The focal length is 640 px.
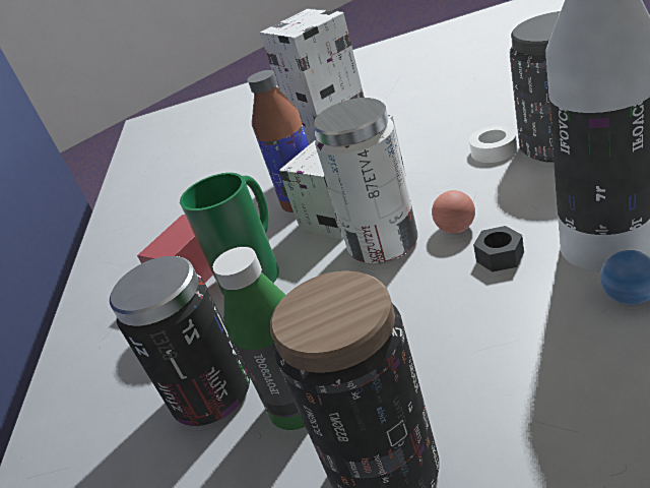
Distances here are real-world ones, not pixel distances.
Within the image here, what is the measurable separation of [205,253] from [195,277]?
0.15 meters

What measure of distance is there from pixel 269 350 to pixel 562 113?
0.28m

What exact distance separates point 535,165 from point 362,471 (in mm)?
441

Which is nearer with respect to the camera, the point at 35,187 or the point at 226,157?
the point at 226,157

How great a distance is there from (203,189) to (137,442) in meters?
0.25

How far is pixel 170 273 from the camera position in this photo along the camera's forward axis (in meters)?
0.48

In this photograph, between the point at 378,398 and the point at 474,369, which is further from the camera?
the point at 474,369

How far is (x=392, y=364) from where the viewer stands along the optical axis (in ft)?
1.15

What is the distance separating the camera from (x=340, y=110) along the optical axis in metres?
0.59

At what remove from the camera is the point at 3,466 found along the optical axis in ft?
1.80

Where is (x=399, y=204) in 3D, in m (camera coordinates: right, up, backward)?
(0.070, 0.037, -0.600)

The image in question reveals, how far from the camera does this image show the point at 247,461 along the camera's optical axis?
1.584 ft

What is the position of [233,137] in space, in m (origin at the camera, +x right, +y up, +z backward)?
(-0.142, 0.164, -0.987)

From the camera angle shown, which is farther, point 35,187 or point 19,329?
point 35,187

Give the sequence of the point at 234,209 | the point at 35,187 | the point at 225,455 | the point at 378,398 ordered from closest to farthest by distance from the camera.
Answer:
the point at 378,398 < the point at 225,455 < the point at 234,209 < the point at 35,187

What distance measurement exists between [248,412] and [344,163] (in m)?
0.23

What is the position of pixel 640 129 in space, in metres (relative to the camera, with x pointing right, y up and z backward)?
(0.230, 0.083, -0.467)

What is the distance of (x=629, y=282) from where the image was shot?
1.577 ft

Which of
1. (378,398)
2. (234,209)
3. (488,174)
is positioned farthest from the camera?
(488,174)

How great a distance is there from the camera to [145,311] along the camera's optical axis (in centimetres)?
45.1

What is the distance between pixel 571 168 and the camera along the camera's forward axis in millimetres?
500

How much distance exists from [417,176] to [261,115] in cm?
19.5

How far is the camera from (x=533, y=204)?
0.65m
